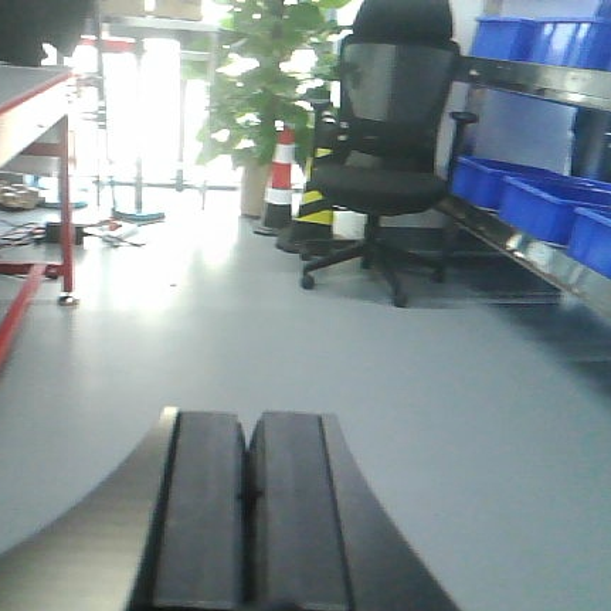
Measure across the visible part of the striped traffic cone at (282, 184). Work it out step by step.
Actual size ≈ 48.3 cm
Endpoints: (270, 235), (294, 138)
Apparent size = sqrt((294 - 270)^2 + (235 - 138)^2) = 100 px
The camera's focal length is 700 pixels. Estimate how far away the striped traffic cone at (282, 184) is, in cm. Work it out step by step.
Depth = focal length * actual size / apparent size = 700 * 48.3 / 100 = 338.1 cm
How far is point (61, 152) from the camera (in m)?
2.337
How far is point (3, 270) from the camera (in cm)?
247.5
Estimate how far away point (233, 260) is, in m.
3.099
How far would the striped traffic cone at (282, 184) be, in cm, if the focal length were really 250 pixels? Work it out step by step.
Depth = focal length * actual size / apparent size = 250 * 48.3 / 100 = 120.8 cm
